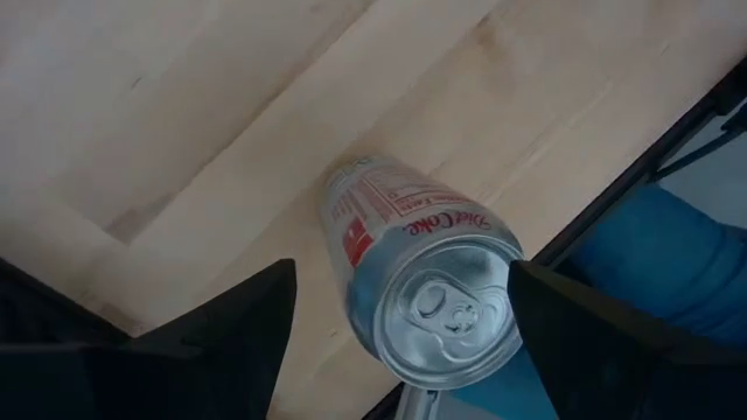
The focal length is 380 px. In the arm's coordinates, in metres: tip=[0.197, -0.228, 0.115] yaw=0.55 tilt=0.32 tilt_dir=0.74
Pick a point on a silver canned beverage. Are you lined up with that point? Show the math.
Silver canned beverage: at (424, 250)
Going straight down, the gripper lands at: (409, 277)
Error right in the picture ≈ 0.004 m
Error up in the picture ≈ 0.008 m
Picture right, in the arm's axes = (cos(yaw), sin(yaw)) = (cos(0.55), sin(0.55)) = (0.853, 0.523)
Picture up, in the arm's axes = (-sin(yaw), cos(yaw)) = (-0.523, 0.853)
Move = error right × picture right + error up × picture up = 0.004 × (0.853, 0.523) + 0.008 × (-0.523, 0.853) = (-0.001, 0.009) m
Goal = tip + move = (0.197, -0.228) + (-0.001, 0.009) = (0.196, -0.219) m
Distance to move = √((-0.001)² + 0.009²) = 0.009 m
Lined up (within 0.02 m)? 0.009 < 0.02, so yes
